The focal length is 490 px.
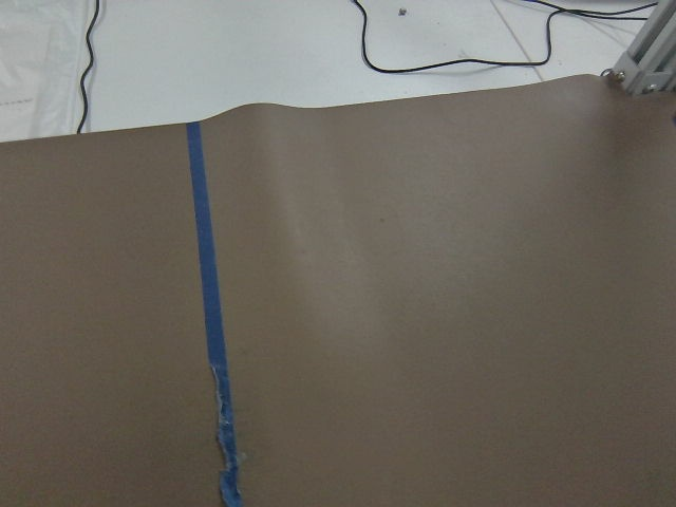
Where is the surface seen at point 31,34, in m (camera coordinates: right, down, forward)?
(-0.358, -0.259, 0.569)

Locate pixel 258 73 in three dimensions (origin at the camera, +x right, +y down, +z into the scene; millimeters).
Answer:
(-93, -212, 568)

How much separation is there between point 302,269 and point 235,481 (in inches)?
5.08

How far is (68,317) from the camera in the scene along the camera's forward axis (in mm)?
290

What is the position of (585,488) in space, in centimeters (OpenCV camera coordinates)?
(13.3, 12.5, 26.3)

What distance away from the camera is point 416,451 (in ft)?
0.875

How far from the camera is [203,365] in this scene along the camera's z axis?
11.08 inches

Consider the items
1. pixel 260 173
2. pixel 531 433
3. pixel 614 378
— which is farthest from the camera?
pixel 260 173

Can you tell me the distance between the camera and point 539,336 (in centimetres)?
30.7

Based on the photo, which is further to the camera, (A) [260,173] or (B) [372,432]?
(A) [260,173]

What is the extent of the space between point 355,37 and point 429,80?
0.113 m

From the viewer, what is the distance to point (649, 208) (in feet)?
1.208

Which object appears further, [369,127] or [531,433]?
[369,127]

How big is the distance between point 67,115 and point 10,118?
0.055 m

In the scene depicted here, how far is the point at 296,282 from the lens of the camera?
0.313m

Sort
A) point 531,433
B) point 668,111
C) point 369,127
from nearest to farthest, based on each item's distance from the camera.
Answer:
1. point 531,433
2. point 369,127
3. point 668,111

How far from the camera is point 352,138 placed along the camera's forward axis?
38.2cm

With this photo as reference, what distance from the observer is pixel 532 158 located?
1.264 ft

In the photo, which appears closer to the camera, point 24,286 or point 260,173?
point 24,286

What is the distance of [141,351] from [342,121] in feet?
0.741

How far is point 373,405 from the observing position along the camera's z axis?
27.8 cm

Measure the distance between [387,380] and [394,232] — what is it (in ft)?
0.342

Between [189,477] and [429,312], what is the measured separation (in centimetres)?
16.6
